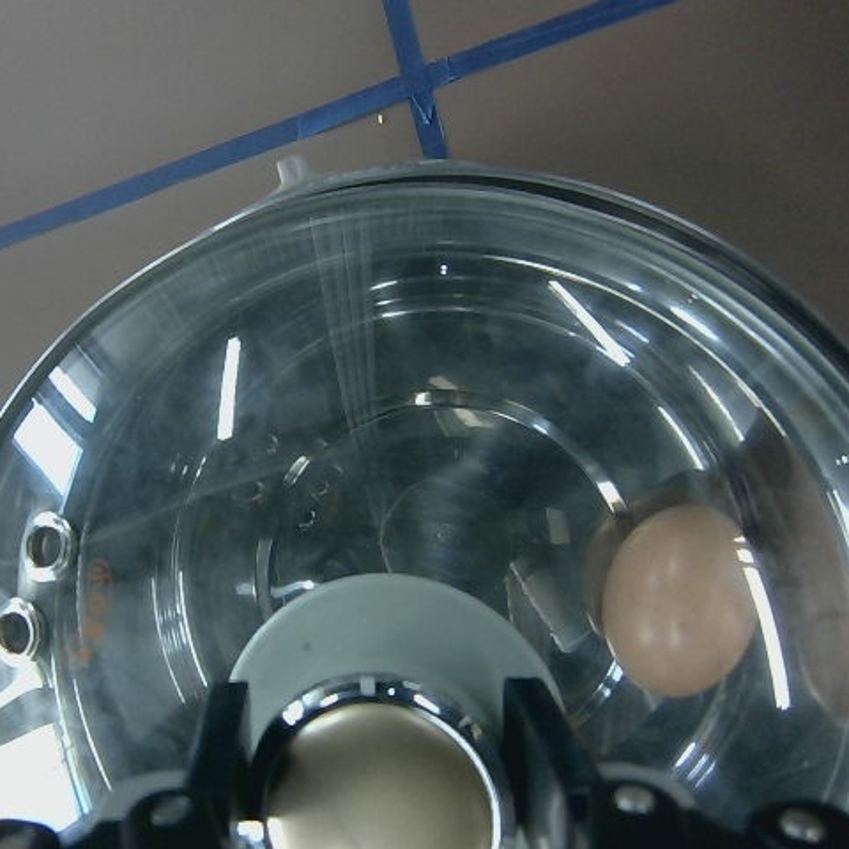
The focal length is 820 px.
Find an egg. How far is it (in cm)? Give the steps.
Position in the image: (676, 602)
Edge pixels: (679, 506), (679, 696)
Span in the image = 696 - 506 = 190 px
Actual span ~ 5.7 cm
Distance from the camera = focal length * actual span / span in the image = 820 * 5.7 / 190 = 24.6 cm
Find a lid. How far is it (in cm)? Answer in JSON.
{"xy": [457, 402], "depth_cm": 27.4}
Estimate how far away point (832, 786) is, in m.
0.197
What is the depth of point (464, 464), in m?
0.284
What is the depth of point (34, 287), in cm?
36.1
